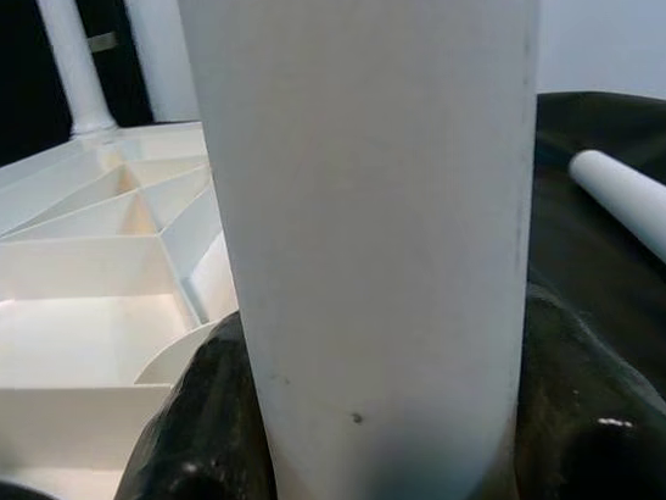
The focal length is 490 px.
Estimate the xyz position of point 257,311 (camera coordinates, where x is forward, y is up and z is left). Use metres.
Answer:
(0.058, -0.007, 0.009)

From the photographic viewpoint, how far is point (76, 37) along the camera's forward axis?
16.47 inches

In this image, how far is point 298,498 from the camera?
0.063 meters

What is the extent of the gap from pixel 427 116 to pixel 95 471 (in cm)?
16.4

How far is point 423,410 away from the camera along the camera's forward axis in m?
0.056

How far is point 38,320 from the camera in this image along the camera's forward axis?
0.227 meters

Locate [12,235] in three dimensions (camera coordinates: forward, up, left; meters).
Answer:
(0.281, 0.008, 0.186)

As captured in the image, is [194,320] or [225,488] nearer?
[225,488]

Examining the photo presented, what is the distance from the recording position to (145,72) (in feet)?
1.768

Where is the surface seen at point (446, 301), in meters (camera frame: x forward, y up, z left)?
(0.053, -0.006, -0.012)

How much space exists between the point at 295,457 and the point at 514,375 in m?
0.029

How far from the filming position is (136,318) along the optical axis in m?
0.223

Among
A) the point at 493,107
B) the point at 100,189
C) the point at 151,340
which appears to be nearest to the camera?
the point at 493,107

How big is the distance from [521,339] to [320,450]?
2.9cm

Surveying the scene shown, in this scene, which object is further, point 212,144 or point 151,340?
point 151,340

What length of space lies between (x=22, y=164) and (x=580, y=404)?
1.376 feet

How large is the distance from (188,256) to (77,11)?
0.961ft

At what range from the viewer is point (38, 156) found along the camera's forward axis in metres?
0.391

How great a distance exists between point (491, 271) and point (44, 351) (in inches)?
8.44

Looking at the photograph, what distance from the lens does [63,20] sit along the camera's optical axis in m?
0.410

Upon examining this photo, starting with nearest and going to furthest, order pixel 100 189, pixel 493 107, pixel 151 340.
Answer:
pixel 493 107 → pixel 151 340 → pixel 100 189

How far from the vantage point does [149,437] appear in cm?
6.0

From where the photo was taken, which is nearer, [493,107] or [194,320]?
[493,107]
